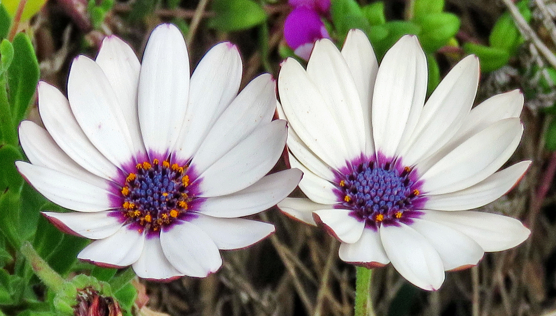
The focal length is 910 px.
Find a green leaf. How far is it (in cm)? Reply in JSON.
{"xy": [21, 76], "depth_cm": 18.9}
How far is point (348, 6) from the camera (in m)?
0.222
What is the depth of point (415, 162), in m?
0.194
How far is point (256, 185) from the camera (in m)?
0.177
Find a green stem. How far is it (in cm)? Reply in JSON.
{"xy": [42, 267], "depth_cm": 17.0}
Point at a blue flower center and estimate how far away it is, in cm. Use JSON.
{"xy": [379, 194], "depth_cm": 19.4}
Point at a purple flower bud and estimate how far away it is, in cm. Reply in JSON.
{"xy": [303, 30], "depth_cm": 22.7}
